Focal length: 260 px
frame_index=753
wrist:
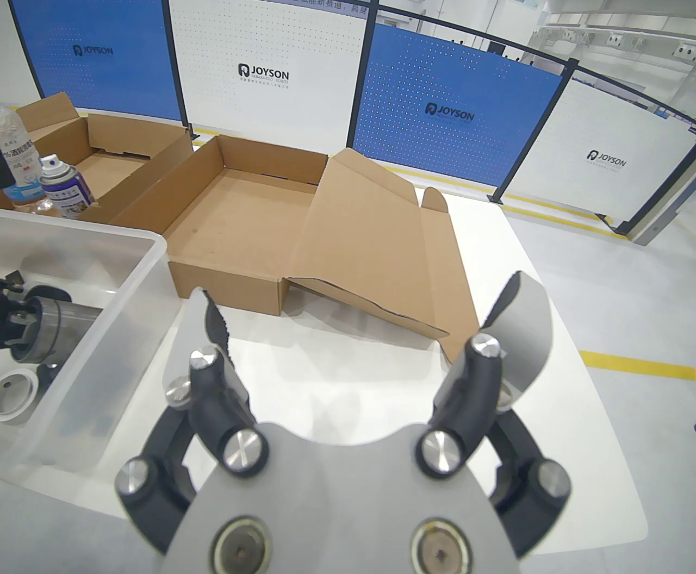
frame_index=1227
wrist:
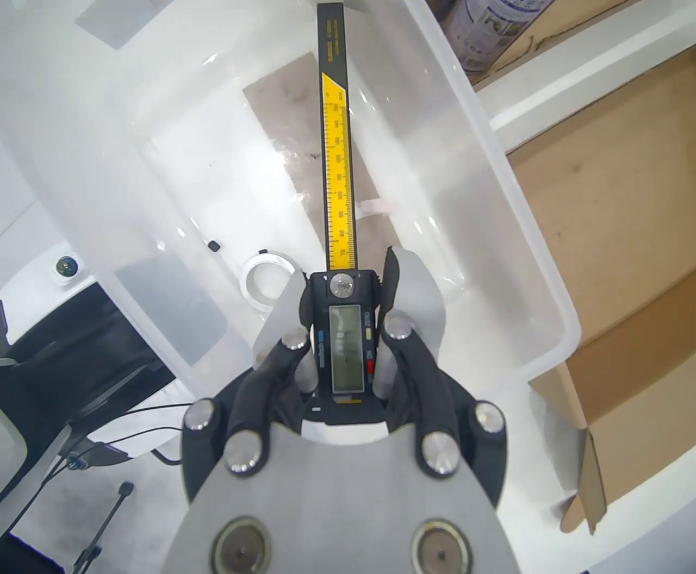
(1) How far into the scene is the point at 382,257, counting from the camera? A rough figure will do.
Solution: 22 centimetres
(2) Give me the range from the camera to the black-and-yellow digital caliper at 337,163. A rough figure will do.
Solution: 13 centimetres
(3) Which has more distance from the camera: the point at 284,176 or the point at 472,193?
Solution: The point at 284,176
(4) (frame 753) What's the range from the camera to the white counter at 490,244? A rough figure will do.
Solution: 49 centimetres
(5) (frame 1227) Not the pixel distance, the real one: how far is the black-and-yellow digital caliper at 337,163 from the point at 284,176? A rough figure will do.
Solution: 9 centimetres
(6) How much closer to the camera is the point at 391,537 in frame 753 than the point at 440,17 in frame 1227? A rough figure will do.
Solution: 13 centimetres
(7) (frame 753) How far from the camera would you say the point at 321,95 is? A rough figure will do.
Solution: 207 centimetres
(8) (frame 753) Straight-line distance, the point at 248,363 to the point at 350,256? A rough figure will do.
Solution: 17 centimetres
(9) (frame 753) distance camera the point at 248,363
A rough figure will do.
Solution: 27 centimetres
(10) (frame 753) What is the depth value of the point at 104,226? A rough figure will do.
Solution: 24 centimetres
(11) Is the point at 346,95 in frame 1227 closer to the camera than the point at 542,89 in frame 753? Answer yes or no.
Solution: Yes
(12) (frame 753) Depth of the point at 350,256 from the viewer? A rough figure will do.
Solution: 33 centimetres
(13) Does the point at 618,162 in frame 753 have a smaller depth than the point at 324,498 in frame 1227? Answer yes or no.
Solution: No
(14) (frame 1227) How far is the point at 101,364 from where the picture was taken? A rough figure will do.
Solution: 67 centimetres
